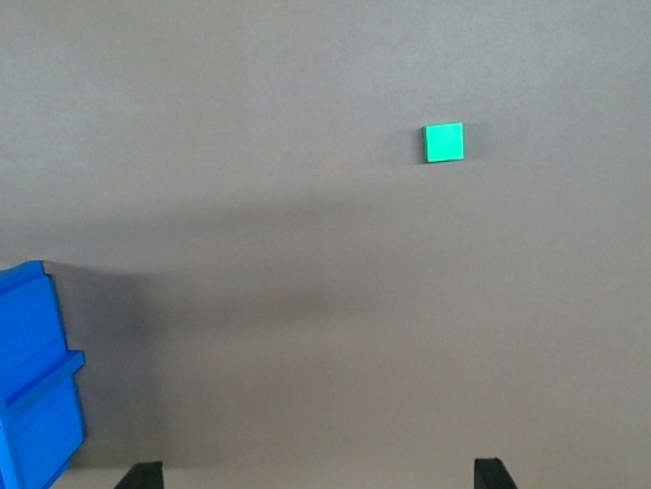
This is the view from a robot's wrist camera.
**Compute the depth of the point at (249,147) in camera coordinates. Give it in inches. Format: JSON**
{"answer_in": 22.6}

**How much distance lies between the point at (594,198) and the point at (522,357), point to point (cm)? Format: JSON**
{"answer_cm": 19.5}

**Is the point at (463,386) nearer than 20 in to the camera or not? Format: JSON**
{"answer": false}

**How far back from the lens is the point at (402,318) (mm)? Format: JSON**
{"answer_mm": 599}

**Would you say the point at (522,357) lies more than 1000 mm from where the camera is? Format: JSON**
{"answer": false}

